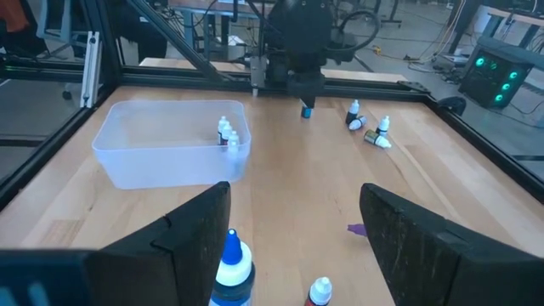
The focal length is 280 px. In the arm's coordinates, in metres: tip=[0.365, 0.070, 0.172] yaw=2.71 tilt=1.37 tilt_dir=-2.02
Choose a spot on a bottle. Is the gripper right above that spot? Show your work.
Bottle: pixel (324, 284)
Where the gripper would land: below the picture
Error right in the picture ≈ 0.044 m
Error up in the picture ≈ 0.051 m
Picture right, in the arm's axes = (cos(yaw), sin(yaw)) = (cos(2.71), sin(2.71)) = (-0.908, 0.418)
Picture up, in the arm's axes = (-sin(yaw), cos(yaw)) = (-0.418, -0.908)
Move = error right × picture right + error up × picture up = 0.044 × (-0.908, 0.418) + 0.051 × (-0.418, -0.908) = (-0.061, -0.028) m
Goal = tip + move = (0.365, 0.070) + (-0.061, -0.028) = (0.304, 0.042) m
Length of the move = √((-0.061)² + (-0.028)²) = 0.067 m
Lined up (within 0.02 m)? 0.067 ≥ 0.02, so no
